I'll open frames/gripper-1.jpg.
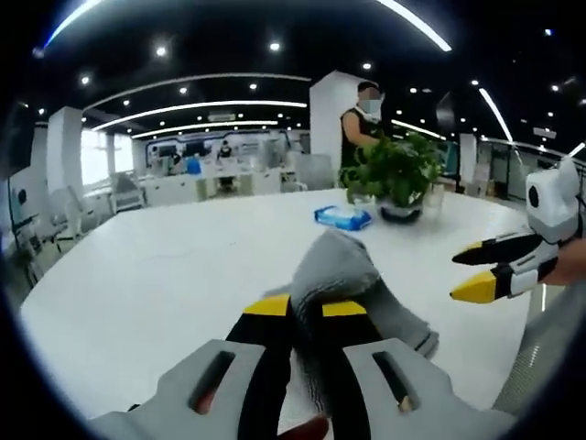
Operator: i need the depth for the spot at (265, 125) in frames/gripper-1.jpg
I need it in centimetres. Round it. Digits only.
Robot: 531
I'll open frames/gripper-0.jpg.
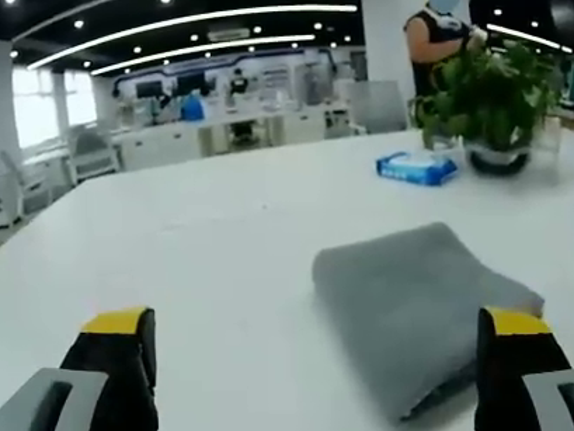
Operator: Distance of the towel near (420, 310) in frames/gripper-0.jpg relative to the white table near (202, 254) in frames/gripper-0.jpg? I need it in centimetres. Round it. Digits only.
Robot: 31
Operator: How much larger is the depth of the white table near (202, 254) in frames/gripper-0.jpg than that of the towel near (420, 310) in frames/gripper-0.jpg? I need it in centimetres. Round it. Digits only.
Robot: 21
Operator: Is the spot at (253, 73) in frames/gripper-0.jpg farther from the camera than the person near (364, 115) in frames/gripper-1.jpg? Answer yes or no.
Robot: Yes.
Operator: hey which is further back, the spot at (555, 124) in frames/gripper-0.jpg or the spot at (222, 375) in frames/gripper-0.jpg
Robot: spot at (555, 124) in frames/gripper-0.jpg
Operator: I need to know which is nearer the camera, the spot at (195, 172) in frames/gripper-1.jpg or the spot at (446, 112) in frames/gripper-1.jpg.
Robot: spot at (446, 112) in frames/gripper-1.jpg
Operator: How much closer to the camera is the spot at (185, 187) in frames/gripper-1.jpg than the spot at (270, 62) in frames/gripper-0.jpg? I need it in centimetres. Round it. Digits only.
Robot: 322
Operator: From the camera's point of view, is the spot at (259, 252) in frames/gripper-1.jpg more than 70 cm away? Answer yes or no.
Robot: No.
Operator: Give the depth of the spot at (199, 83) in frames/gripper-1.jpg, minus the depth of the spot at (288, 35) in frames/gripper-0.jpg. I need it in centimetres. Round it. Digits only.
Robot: -231
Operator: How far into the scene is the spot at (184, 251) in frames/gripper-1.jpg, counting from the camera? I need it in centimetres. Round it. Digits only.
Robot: 43
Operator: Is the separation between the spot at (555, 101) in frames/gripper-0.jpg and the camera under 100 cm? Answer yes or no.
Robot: Yes.
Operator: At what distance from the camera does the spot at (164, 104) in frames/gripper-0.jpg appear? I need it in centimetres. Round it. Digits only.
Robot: 502
